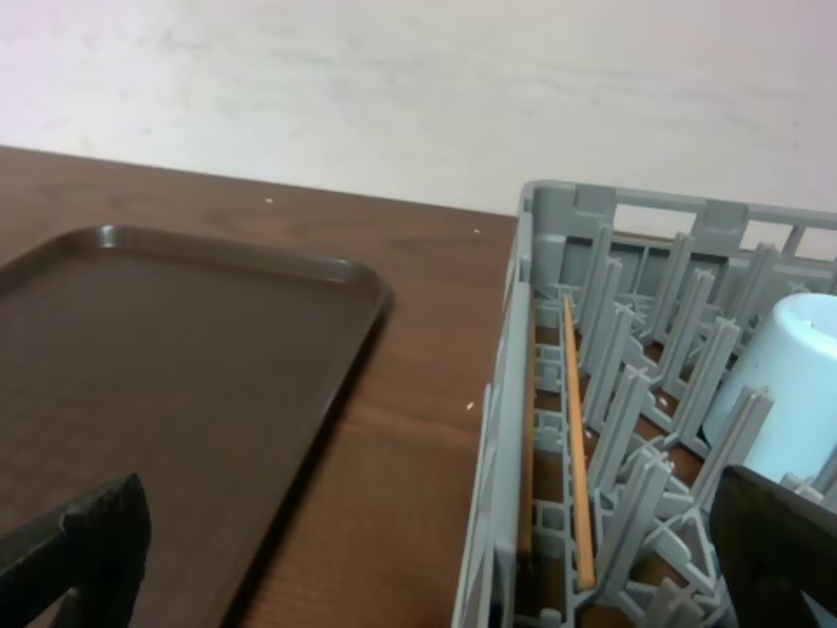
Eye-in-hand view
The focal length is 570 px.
left or right the pale cup: Right
tool tip to the pale cup along axis: 5.8 inches
